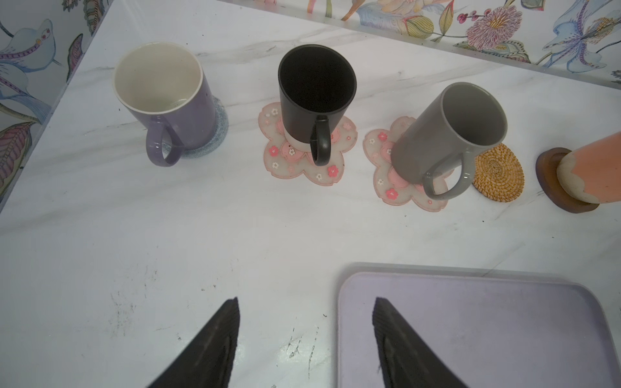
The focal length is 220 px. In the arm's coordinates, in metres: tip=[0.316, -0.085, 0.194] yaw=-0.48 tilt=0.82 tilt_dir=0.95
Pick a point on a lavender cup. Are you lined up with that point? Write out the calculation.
Lavender cup: pixel (156, 78)
Where the gripper would land if it went straight down: (285, 286)
Gap right in the image ≈ -0.166 m
Gap up in the image ≈ 0.220 m
Image right, in the arm's axes = (cos(yaw), sin(yaw)) = (cos(-0.48), sin(-0.48)) = (0.887, -0.462)
Image up, in the arm's axes = (-sin(yaw), cos(yaw)) = (0.462, 0.887)
Move = gap right × image right + gap up × image up = -0.166 × (0.887, -0.462) + 0.220 × (0.462, 0.887) = (-0.046, 0.272) m
Target = tip + move = (0.316, -0.085) + (-0.046, 0.272) = (0.270, 0.187) m
Length of the move = √((-0.046)² + 0.272²) = 0.276 m
Lined up (within 0.02 m)? 0.276 ≥ 0.02, so no
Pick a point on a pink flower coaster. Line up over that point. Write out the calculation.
Pink flower coaster: pixel (288, 162)
Where the gripper would land if it went straight down: (285, 286)
Gap right in the image ≈ -0.002 m
Gap up in the image ≈ 0.156 m
Image right, in the arm's axes = (cos(yaw), sin(yaw)) = (cos(-0.48), sin(-0.48)) = (0.887, -0.462)
Image up, in the arm's axes = (-sin(yaw), cos(yaw)) = (0.462, 0.887)
Move = gap right × image right + gap up × image up = -0.002 × (0.887, -0.462) + 0.156 × (0.462, 0.887) = (0.070, 0.139) m
Target = tip + move = (0.316, -0.085) + (0.070, 0.139) = (0.386, 0.054) m
Length of the move = √(0.070² + 0.139²) = 0.156 m
Lined up before moving (within 0.02 m)? 0.156 ≥ 0.02, so no
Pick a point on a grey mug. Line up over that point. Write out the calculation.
Grey mug: pixel (451, 138)
Where the gripper would land if it went straight down: (285, 286)
Gap right in the image ≈ 0.165 m
Gap up in the image ≈ 0.141 m
Image right, in the arm's axes = (cos(yaw), sin(yaw)) = (cos(-0.48), sin(-0.48)) = (0.887, -0.462)
Image up, in the arm's axes = (-sin(yaw), cos(yaw)) = (0.462, 0.887)
Move = gap right × image right + gap up × image up = 0.165 × (0.887, -0.462) + 0.141 × (0.462, 0.887) = (0.211, 0.049) m
Target = tip + move = (0.316, -0.085) + (0.211, 0.049) = (0.527, -0.036) m
Length of the move = √(0.211² + 0.049²) = 0.217 m
Lined up before moving (within 0.02 m)? 0.217 ≥ 0.02, so no
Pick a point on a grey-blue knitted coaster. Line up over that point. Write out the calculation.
Grey-blue knitted coaster: pixel (201, 151)
Where the gripper would land if it went straight down: (285, 286)
Gap right in the image ≈ -0.121 m
Gap up in the image ≈ 0.163 m
Image right, in the arm's axes = (cos(yaw), sin(yaw)) = (cos(-0.48), sin(-0.48)) = (0.887, -0.462)
Image up, in the arm's axes = (-sin(yaw), cos(yaw)) = (0.462, 0.887)
Move = gap right × image right + gap up × image up = -0.121 × (0.887, -0.462) + 0.163 × (0.462, 0.887) = (-0.032, 0.200) m
Target = tip + move = (0.316, -0.085) + (-0.032, 0.200) = (0.284, 0.115) m
Length of the move = √((-0.032)² + 0.200²) = 0.203 m
Lined up before moving (within 0.02 m)? 0.203 ≥ 0.02, so no
